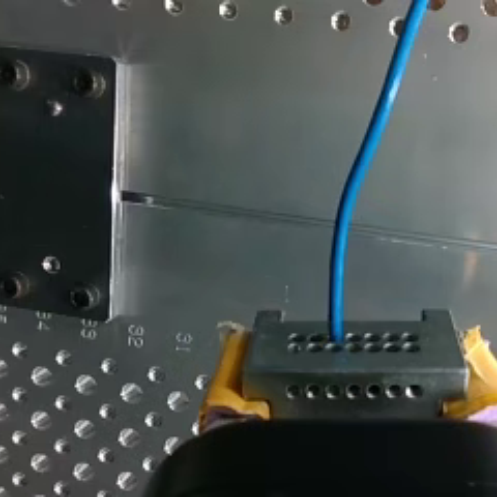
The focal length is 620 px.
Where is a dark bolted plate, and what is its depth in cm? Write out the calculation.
Location: (56, 181)
Edges: (51, 311), (56, 52)
Apparent size = √((56 − 51)² + (311 − 52)²) = 259 px
Physical size ≈ 9.8 cm
Distance = focal length × physical size / apparent size = 620 × 9.8 / 259 = 23.5 cm
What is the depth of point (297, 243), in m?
0.23
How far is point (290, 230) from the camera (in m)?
0.23
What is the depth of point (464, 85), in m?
0.21
